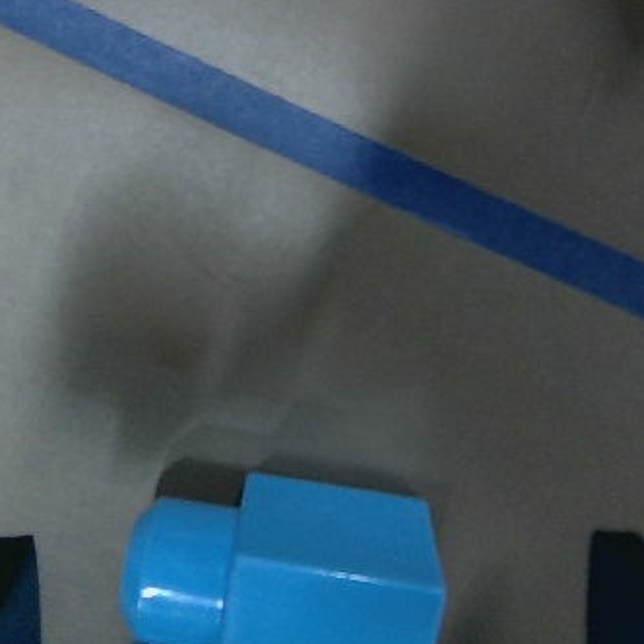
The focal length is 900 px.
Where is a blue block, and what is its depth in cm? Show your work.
Pixel: (313, 582)
Opposite edges: (127, 579), (443, 579)
Size in pixels = 443 − 127 = 316 px
Physical size ≈ 5.2 cm
Depth = focal length × physical size ÷ size in pixels = 900 × 5.2 ÷ 316 = 14.8 cm
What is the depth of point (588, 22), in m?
0.15
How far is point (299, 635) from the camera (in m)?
0.14
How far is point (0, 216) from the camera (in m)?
0.17
